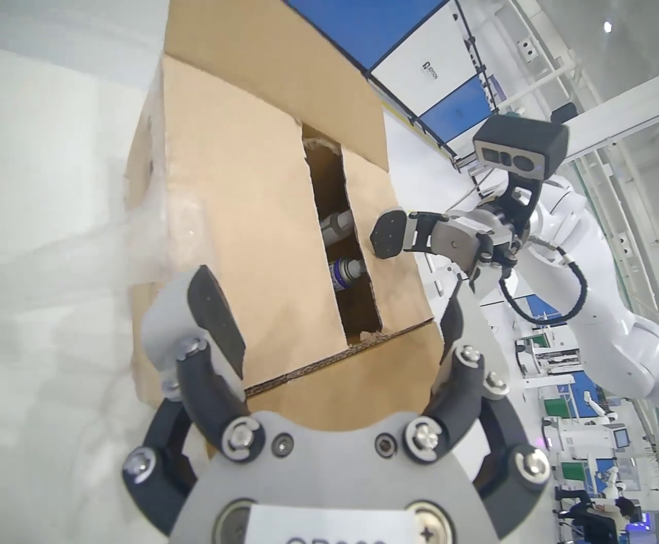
[request] Do you have the bottle in sight?
[reply] Yes.
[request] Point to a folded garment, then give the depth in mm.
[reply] Not in frame.
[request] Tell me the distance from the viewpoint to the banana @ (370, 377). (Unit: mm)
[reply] Not in this picture.
